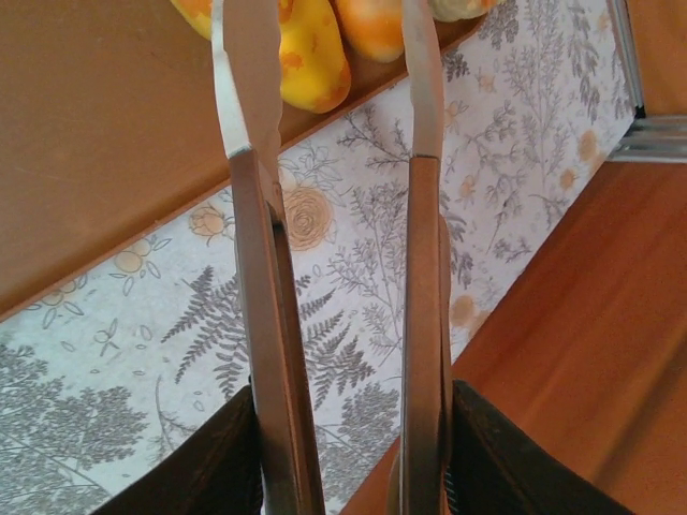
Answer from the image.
**Question:** The surface at (164,237) or the surface at (478,251): which one is farther away from the camera?
Options: the surface at (478,251) | the surface at (164,237)
**Answer:** the surface at (478,251)

**Question:** Estimate the real-world distance between the surface at (478,251) and the surface at (245,489).
Options: 6.6 centimeters | 11.0 centimeters | 30.3 centimeters | 18.3 centimeters
**Answer:** 30.3 centimeters

**Question:** If you measured from the camera, would the surface at (271,174) or the surface at (661,319) be closer?
Options: the surface at (661,319) | the surface at (271,174)
**Answer:** the surface at (271,174)

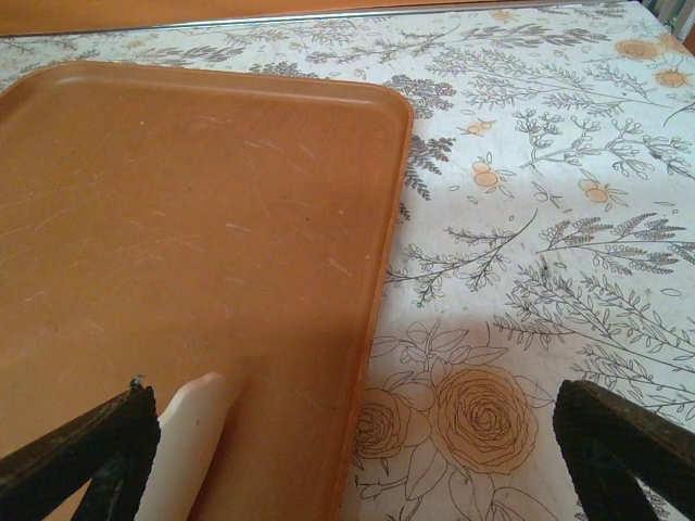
**Question:** The surface at (493,426) or the surface at (318,315): which one is farther away from the camera?
Options: the surface at (493,426) | the surface at (318,315)
**Answer:** the surface at (318,315)

**Question:** Estimate the real-world distance between the surface at (270,221) and the surface at (205,182).
Options: 4.9 centimeters | 10.5 centimeters
**Answer:** 4.9 centimeters

**Question:** If you measured from the camera, would the surface at (523,183) or the surface at (186,36) be closer?
Options: the surface at (523,183) | the surface at (186,36)
**Answer:** the surface at (523,183)

